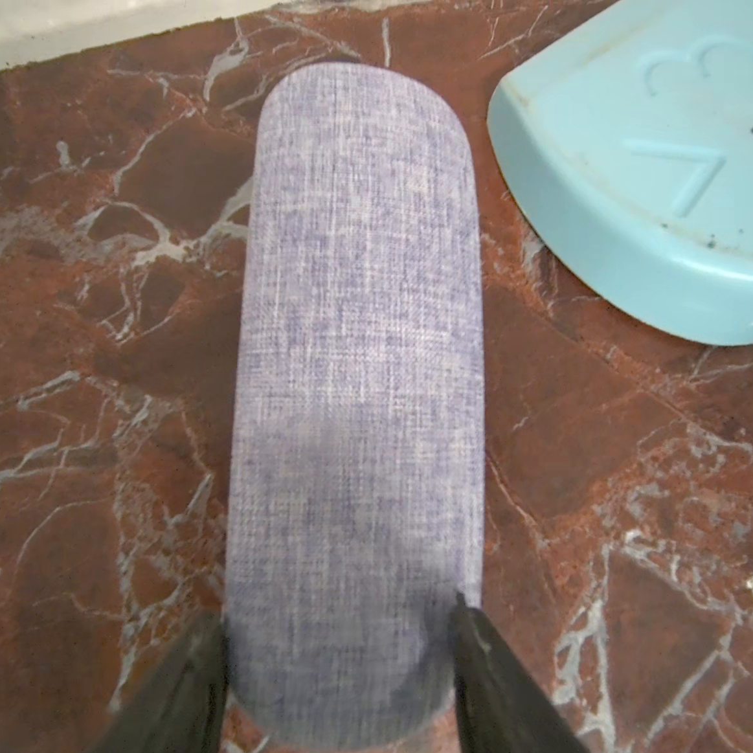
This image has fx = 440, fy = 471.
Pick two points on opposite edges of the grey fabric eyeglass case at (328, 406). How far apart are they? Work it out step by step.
Actual span ≈ 5.7 cm
Edges: (236, 401), (483, 415)
Span in pixels = sqrt((483 - 236)^2 + (415 - 401)^2) = 247 px
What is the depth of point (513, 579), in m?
0.129
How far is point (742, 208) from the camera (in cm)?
13.3
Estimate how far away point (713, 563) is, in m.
0.135
